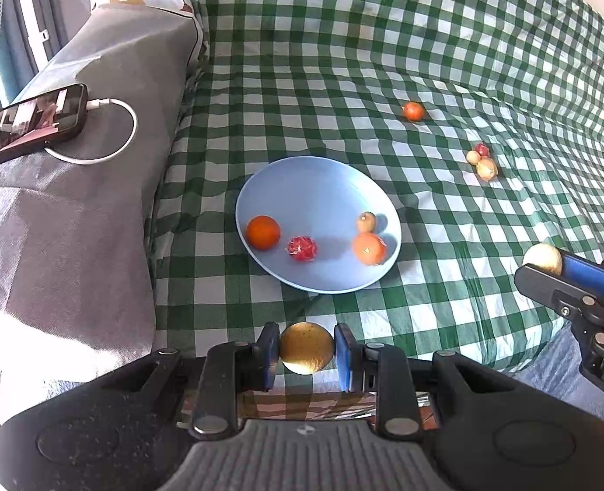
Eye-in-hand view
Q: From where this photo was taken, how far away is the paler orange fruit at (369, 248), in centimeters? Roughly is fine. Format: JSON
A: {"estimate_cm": 35}
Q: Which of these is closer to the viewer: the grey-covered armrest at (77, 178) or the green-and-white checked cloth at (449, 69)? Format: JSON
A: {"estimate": "grey-covered armrest"}
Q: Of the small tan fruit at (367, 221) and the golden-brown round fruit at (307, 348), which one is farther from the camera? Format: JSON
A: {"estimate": "small tan fruit"}
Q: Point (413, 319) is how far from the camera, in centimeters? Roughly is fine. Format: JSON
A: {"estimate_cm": 34}
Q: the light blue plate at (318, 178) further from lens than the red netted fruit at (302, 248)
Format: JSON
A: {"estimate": true}
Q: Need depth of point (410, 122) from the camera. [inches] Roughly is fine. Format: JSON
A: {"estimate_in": 21}
